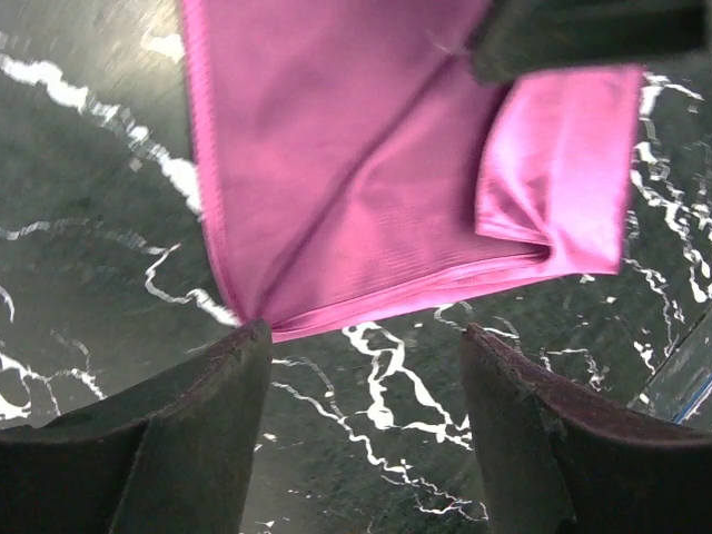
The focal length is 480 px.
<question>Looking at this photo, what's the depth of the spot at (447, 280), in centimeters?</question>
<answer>25.4 centimeters.</answer>
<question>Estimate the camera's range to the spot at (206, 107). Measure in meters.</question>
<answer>0.193 meters.</answer>
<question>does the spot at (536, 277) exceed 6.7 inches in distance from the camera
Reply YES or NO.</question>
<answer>YES.</answer>
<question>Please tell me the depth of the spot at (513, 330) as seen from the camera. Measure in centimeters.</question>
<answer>29.7 centimeters.</answer>
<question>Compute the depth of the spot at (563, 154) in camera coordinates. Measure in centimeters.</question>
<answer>26.2 centimeters.</answer>
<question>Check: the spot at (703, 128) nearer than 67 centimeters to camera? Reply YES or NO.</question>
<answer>YES.</answer>
